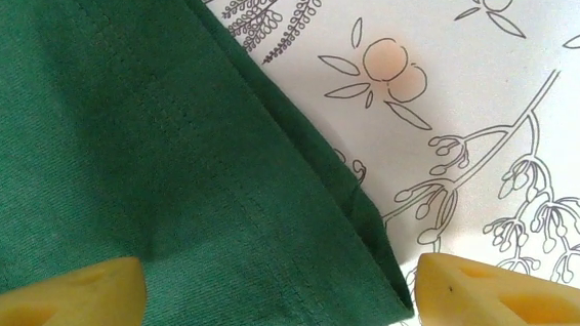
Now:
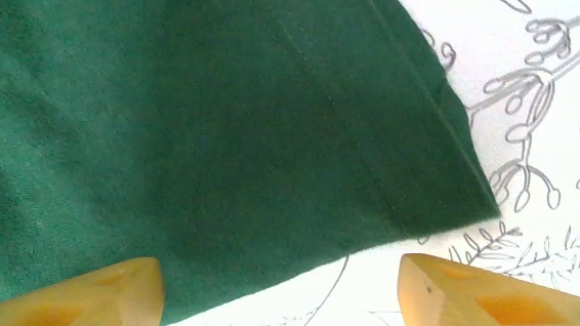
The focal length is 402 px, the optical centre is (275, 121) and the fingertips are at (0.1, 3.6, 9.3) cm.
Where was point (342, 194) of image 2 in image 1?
[266, 307]
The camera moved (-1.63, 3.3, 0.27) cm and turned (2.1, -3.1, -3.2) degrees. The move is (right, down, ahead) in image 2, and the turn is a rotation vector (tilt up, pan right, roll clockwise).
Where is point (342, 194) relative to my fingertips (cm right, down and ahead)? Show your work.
Match in image 1: (266, 307)
Lens distortion: small
Corrected for the turn = (266, 307) rotated by (-2.1, 3.1, 3.2) degrees = (277, 325)
Disparity in y = 325 - 194 = 131 px
Pixels from centre = 325 - 121 = 204 px
Depth = (focal length · move down - pixels from centre · move ahead) / disparity = (402 · 3.3 - 204 · 0.27) / 131 = (1326.6 - 55.08) / 131 = 1271.52 / 131 = 9.7 cm
Right of the camera = (x - centre x) · depth / focal length = (342 - 275) · 9.7 / 402 = 1.6 cm
Down from the camera = (y - centre y) · depth / focal length = (194 - 121) · 9.7 / 402 = 1.8 cm
From the fingertips = (right, down, depth) - fingertips = (1.6, 1.8, 9.7) - (0.1, 3.6, 9.3) = (1.5, -1.8, 0.4) cm
Would closing now pinch that exact spot? maybe
